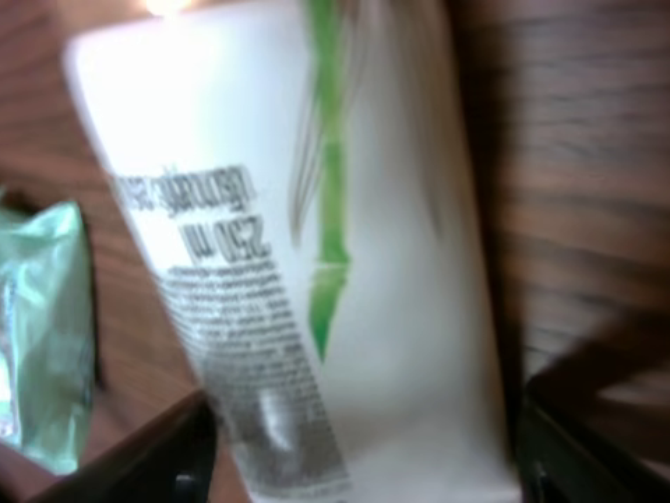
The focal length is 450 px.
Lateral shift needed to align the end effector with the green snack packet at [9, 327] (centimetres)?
That's 12.8cm to the left.
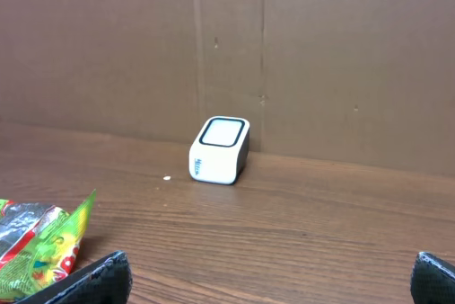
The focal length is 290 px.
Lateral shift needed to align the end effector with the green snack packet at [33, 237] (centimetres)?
That's 25.6cm to the left.
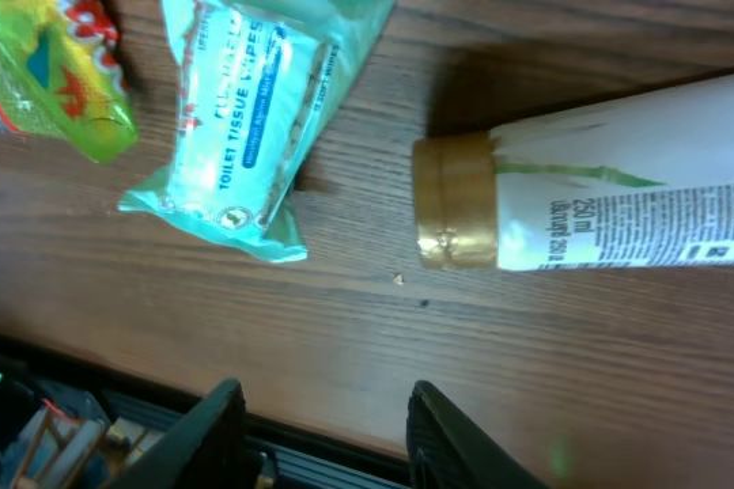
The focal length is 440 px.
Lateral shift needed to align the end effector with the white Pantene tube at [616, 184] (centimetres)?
That's 8.3cm to the right.
